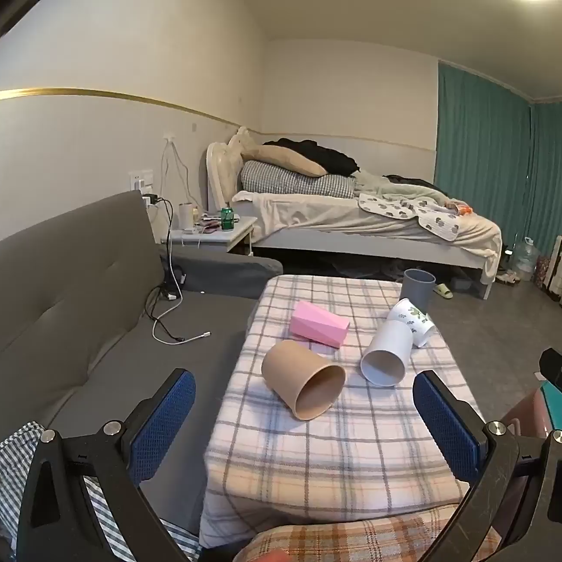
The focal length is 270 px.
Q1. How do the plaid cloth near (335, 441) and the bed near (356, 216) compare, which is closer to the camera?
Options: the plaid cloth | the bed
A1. the plaid cloth

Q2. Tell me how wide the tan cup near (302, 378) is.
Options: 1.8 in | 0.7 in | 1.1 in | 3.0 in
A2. 3.0 in

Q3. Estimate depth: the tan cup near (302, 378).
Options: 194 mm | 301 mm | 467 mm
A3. 301 mm

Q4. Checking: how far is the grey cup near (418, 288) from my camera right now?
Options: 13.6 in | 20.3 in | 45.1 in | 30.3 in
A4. 20.3 in

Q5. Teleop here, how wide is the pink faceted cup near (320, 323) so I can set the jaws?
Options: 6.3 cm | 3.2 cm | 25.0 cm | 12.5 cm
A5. 6.3 cm

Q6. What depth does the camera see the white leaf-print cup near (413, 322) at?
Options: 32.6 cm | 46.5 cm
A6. 46.5 cm

